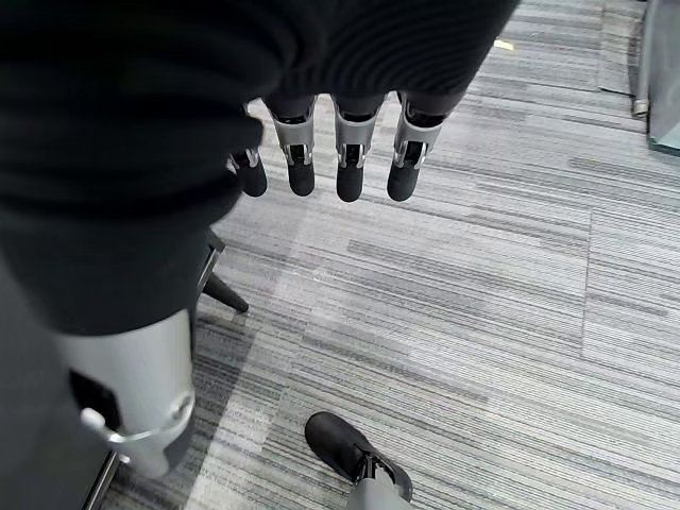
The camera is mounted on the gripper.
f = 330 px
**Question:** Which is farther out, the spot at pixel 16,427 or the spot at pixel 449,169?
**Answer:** The spot at pixel 449,169

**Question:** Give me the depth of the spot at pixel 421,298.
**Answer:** 0.620 m

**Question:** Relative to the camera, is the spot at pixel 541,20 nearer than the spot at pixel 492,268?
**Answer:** No

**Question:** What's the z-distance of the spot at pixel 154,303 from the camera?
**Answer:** 0.066 m

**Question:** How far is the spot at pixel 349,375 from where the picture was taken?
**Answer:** 0.583 m

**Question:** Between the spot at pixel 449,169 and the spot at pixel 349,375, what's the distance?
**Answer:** 0.485 m

